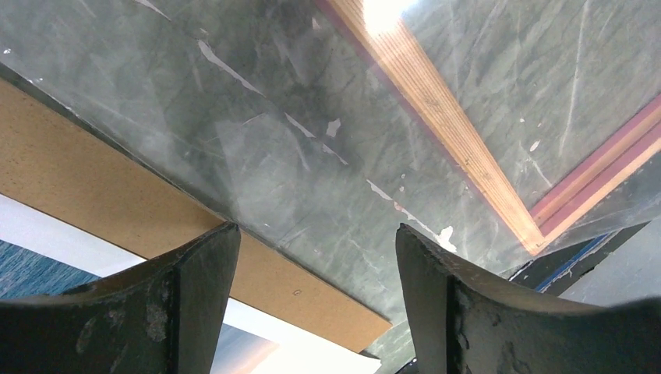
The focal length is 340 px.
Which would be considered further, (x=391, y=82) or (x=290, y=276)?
(x=290, y=276)

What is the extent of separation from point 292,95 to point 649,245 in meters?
0.491

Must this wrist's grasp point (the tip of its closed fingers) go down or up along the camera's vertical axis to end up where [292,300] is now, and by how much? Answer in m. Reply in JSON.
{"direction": "down", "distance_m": 0.050}

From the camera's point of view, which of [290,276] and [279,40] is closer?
[279,40]

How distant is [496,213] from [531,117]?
0.074 meters

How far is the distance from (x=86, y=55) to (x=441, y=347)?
13.3 cm

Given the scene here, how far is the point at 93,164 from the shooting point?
11.9cm

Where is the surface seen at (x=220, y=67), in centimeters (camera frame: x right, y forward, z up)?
(-3.8, 11.8, 4.3)

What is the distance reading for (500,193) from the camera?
225 mm

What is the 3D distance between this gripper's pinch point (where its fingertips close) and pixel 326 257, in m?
0.052

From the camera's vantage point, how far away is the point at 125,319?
67 mm

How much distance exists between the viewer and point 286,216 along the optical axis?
16.7 centimetres

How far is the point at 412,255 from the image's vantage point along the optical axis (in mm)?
119

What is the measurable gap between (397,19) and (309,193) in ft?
0.278

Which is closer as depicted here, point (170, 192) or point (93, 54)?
point (93, 54)

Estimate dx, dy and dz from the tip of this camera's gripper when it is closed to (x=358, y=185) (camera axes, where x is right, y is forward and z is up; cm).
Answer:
(2.1, 2.4, 2.0)

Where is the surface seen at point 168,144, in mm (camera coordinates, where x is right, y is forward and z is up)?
(-60, 126, 17)

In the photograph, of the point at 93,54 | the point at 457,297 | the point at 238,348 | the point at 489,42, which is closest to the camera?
the point at 457,297

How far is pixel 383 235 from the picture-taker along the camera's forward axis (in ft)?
0.669

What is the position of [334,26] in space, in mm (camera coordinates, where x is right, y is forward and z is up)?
(2, 124, 60)

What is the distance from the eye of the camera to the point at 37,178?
114mm

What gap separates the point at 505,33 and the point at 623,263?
407mm

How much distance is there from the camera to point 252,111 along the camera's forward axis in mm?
131

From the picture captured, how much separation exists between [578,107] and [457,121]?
0.096m

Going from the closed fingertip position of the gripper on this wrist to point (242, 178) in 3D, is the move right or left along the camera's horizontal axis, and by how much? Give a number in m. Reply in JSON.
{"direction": "left", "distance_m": 0.032}

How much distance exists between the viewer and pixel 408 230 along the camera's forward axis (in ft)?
0.434

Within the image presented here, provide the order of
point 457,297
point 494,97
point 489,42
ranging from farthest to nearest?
point 494,97
point 489,42
point 457,297
